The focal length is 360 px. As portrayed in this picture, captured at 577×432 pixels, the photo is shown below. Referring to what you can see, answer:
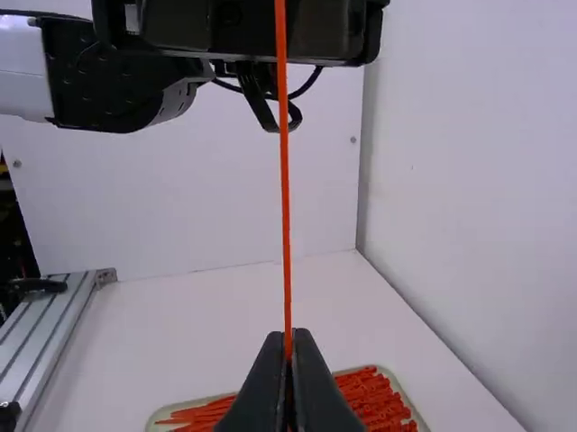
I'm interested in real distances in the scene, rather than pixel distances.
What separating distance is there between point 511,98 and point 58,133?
2.619 ft

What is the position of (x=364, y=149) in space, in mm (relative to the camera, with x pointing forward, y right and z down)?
(892, 189, -177)

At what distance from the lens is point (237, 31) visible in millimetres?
110

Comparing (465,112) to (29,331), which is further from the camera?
(29,331)

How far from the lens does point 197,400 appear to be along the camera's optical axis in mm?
524

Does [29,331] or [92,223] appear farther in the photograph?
[92,223]

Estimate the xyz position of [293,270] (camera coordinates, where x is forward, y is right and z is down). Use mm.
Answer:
(880, 9, 125)

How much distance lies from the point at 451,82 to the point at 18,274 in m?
1.747

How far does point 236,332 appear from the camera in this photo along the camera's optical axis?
2.203ft

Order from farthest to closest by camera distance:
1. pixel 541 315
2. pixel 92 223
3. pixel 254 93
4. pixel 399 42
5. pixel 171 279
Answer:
pixel 171 279
pixel 92 223
pixel 399 42
pixel 541 315
pixel 254 93

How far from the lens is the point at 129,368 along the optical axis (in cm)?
59.0

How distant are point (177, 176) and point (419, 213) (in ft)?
1.724

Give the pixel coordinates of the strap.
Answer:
[283,180]

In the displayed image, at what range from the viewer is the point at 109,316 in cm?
72.2

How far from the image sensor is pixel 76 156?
2.378 feet

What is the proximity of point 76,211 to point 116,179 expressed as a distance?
11.4cm

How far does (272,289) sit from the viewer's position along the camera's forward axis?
80.4 cm

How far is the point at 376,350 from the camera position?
623mm
